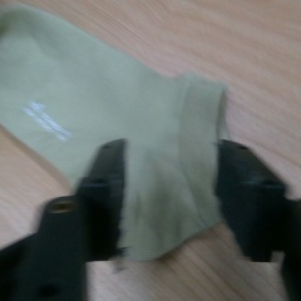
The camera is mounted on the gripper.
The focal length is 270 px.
Q: Is the camera more than 54 millimeters away from the point at column 148, row 207? True or false?
A: True.
Q: In this picture, how far from the camera is the sock at column 131, row 126? A rough figure will do.
A: 156 millimeters.
Q: Give an estimate of the distance between the sock at column 131, row 126 and the point at column 115, row 169. A rough figure will do.
A: 77 millimeters.
Q: What is the depth separation between the point at column 247, row 191 and the point at column 157, row 245, the farther of the two? A rough figure will do.
A: 51 millimeters.
Q: the depth at the point at column 115, row 169? A rough figure will do.
A: 82 millimeters.
Q: Work out how far the point at column 272, row 246 is from the camera's viewpoint. A rough figure will do.
A: 76 millimeters.
Q: In the actual world, the point at column 157, row 189 is how far from the point at column 14, row 40? A rough figure will do.
A: 151 millimeters.
